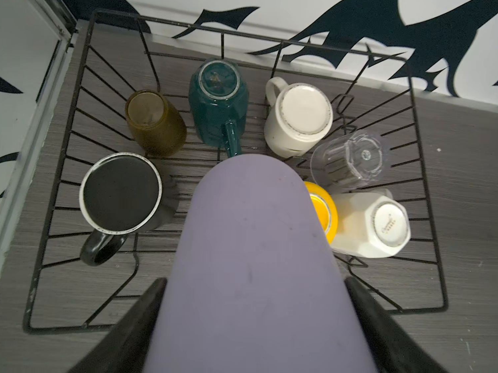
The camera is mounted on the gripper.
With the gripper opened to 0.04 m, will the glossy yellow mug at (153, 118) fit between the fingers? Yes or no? no
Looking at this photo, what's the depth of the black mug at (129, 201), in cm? 22.8 cm
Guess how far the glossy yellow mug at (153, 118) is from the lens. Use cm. 27.0 cm
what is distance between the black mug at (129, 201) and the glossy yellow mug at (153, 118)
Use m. 0.098 m
